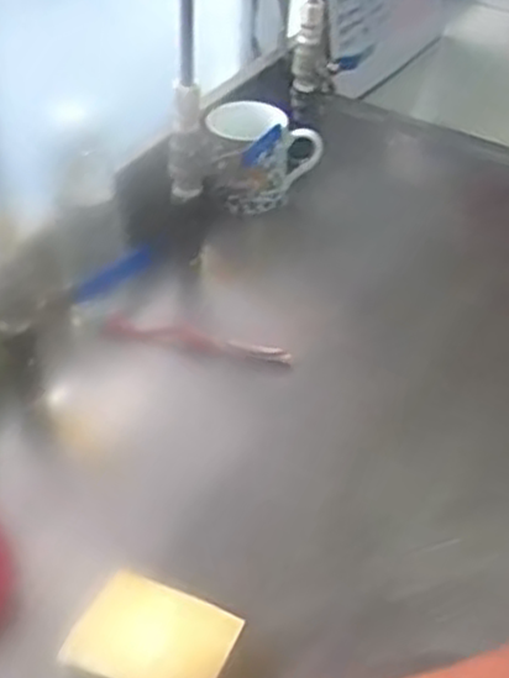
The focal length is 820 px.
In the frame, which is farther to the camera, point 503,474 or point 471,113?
point 471,113

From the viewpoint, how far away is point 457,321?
0.858 meters

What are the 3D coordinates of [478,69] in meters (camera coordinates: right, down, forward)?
(0.394, -0.473, 1.457)

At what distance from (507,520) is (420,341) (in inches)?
8.78

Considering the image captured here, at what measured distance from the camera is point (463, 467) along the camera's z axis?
70.6cm

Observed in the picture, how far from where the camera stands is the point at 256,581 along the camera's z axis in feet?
2.000

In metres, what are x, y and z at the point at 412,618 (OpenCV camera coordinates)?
(0.116, 0.207, 0.602)

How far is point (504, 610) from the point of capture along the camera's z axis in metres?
0.609

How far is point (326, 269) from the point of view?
0.987 metres

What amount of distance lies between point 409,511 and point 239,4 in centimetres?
71.6

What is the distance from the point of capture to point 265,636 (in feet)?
1.875

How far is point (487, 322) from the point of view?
0.855 m

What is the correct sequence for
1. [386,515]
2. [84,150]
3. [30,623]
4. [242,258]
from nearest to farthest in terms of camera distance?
1. [30,623]
2. [386,515]
3. [84,150]
4. [242,258]

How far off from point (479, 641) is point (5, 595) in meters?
0.349

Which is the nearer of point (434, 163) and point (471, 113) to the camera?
point (434, 163)

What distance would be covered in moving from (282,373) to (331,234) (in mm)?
281

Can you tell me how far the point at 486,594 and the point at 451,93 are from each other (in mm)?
1122

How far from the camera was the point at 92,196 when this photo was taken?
74.9 cm

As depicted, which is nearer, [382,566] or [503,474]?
[382,566]

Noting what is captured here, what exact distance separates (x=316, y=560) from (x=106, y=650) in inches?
6.98

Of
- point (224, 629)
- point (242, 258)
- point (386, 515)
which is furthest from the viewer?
point (242, 258)

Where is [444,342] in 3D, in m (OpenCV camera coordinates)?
(0.190, 0.004, 0.825)

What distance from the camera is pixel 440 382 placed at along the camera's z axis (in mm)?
782
